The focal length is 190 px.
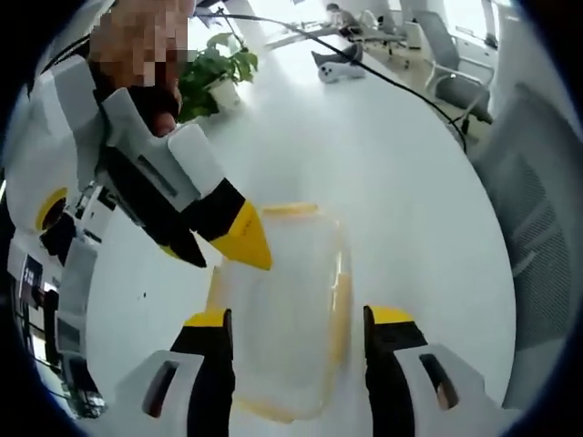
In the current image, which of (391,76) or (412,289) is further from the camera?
(391,76)

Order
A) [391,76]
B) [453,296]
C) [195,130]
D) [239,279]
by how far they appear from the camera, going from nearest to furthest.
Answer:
1. [195,130]
2. [453,296]
3. [239,279]
4. [391,76]

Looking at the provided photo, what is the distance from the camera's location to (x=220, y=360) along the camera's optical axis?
61 millimetres

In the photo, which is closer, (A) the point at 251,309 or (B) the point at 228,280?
(A) the point at 251,309

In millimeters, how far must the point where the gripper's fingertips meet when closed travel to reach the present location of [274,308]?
92

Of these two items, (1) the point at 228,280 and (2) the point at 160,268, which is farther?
(2) the point at 160,268

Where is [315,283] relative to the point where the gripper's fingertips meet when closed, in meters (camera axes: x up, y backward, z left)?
(-0.019, -0.076, -0.023)

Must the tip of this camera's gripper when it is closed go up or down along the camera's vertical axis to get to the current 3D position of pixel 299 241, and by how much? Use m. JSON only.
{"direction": "up", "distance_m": 0.023}

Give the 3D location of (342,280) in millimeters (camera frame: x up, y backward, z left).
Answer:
(-65, -192, -49)

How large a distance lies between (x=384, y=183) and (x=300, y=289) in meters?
0.170

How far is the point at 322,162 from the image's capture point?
28.4cm

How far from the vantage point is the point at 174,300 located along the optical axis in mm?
243

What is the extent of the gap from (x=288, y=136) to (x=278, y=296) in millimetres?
286

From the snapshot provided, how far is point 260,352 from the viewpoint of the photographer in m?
0.175

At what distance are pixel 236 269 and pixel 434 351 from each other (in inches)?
9.21

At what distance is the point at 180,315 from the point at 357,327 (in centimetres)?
24.7

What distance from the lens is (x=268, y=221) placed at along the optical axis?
26.1 centimetres

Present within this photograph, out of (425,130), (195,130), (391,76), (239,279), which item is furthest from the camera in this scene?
(391,76)

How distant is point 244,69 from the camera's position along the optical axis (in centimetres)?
48.1

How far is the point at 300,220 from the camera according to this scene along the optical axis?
0.806 ft

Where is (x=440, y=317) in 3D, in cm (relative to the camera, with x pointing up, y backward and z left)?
(-9.9, -13.5, -14.5)

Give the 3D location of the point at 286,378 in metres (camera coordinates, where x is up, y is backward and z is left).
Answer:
(-0.168, -0.153, 0.010)

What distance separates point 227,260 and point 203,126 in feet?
1.803

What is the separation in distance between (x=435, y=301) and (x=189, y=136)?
0.234 meters

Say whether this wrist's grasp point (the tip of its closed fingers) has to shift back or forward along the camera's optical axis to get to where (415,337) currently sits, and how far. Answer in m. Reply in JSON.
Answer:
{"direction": "back", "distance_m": 0.066}

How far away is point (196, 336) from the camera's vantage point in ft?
0.230

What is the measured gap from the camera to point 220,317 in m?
0.090
